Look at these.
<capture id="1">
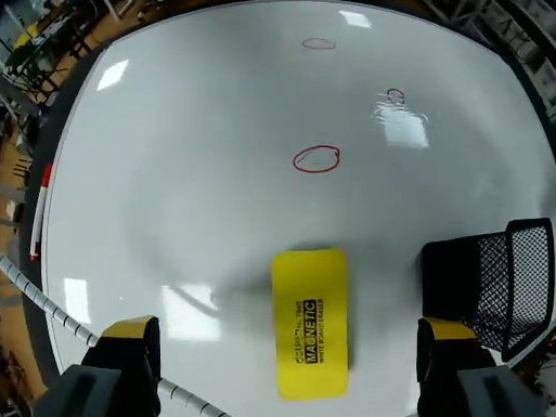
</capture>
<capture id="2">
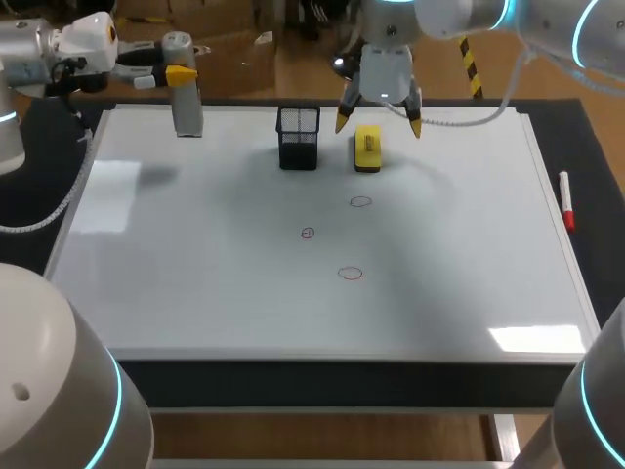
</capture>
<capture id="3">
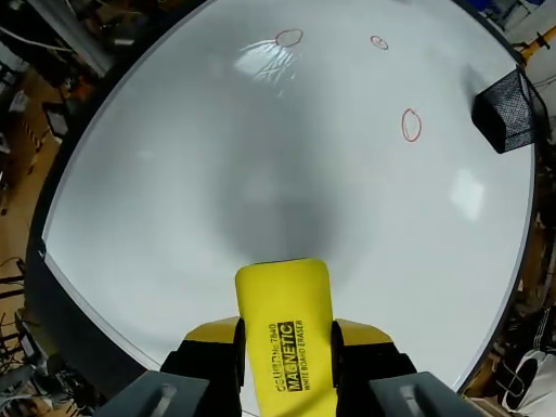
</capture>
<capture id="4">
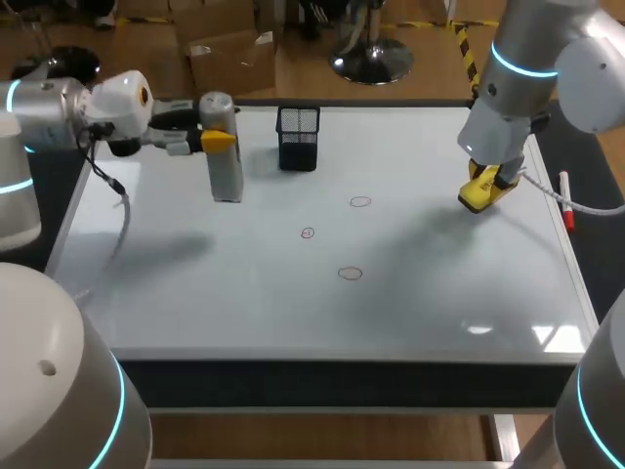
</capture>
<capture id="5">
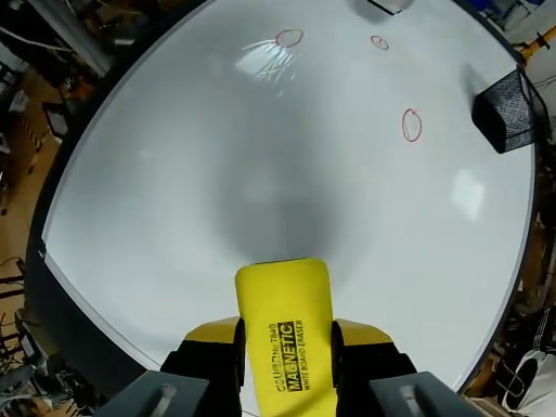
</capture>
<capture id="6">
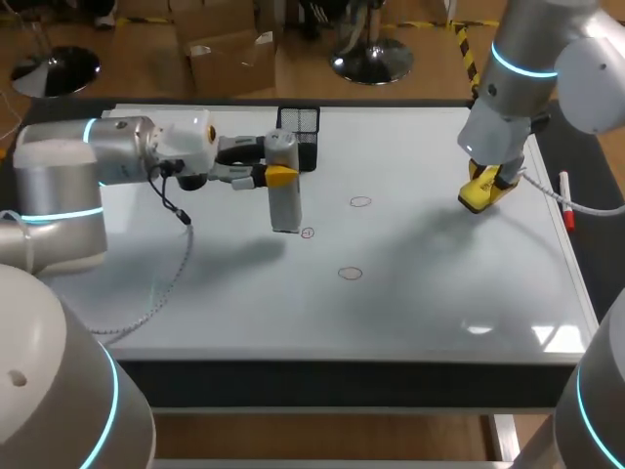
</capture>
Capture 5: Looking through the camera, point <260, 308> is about 10.0 cm away.
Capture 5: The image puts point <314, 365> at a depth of 9.0 cm.
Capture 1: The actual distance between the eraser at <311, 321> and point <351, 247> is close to 6.6 cm.
